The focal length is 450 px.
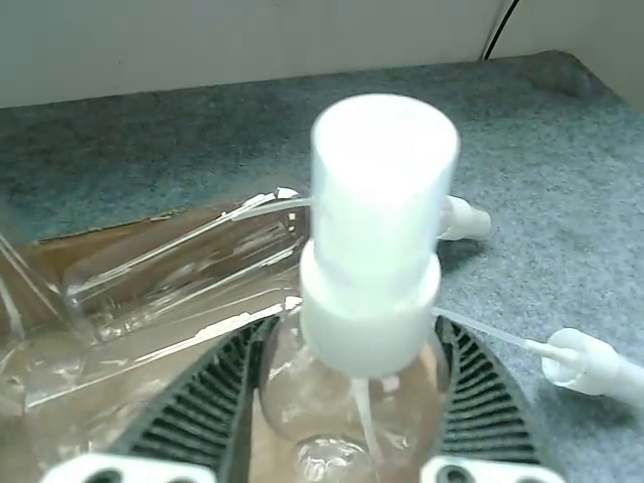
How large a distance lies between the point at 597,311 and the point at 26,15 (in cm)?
36.3

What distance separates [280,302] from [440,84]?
0.853 feet

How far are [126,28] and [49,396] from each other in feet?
0.770

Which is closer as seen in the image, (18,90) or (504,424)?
(504,424)

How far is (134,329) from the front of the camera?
0.192 m

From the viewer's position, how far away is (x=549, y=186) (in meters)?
0.295

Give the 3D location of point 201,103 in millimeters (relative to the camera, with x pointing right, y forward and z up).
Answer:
(-94, 324, 99)

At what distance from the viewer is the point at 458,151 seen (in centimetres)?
31.3

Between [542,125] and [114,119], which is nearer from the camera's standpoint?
[114,119]

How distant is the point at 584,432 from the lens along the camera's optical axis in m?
0.184

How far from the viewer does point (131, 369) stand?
18.1 cm

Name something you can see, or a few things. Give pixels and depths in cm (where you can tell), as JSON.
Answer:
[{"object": "loose spray tops", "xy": [463, 215], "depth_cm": 23.2}, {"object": "clear bottle", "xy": [337, 404]}, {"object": "cardboard box", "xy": [40, 424], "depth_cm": 16.4}]

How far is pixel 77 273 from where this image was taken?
174 mm

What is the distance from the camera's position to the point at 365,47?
1.203 ft

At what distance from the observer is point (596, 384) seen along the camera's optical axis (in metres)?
0.183

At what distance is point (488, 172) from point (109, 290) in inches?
9.20

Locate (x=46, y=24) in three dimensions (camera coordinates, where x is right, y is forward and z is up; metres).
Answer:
(-0.177, 0.278, 0.134)

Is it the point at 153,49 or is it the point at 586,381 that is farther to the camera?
the point at 153,49
